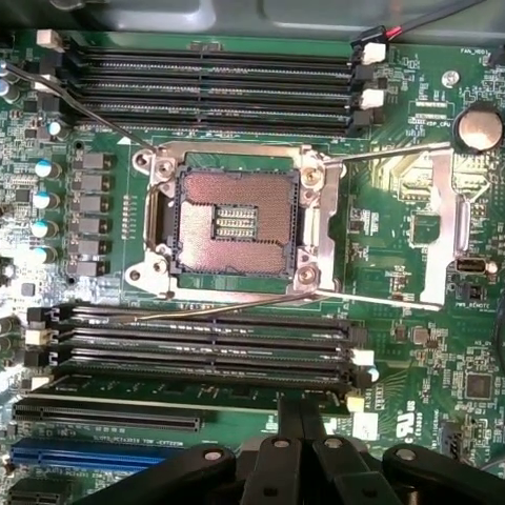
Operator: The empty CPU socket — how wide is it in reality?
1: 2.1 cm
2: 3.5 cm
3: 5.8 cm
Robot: 3
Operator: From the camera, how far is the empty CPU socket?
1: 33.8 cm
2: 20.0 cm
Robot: 2
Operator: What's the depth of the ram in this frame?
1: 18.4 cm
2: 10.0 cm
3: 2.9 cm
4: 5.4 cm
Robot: 1
